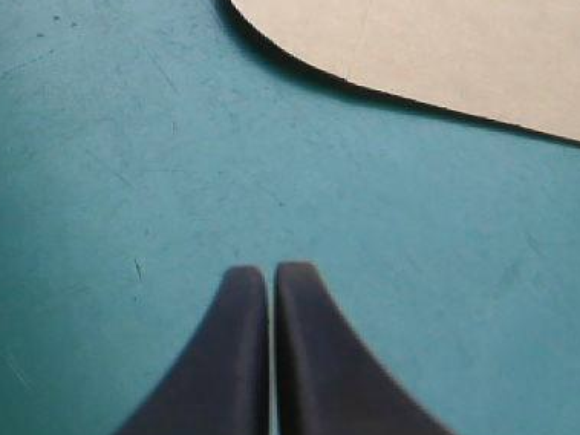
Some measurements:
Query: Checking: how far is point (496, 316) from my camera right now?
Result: Maybe 29.7 centimetres.
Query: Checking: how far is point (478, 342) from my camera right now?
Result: Maybe 29.1 centimetres.
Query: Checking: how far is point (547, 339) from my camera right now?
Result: Maybe 29.3 centimetres.
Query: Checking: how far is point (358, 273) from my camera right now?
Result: Maybe 30.4 centimetres.
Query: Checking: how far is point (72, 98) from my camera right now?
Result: Maybe 34.4 centimetres.
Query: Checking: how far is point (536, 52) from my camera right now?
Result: Maybe 36.8 centimetres.
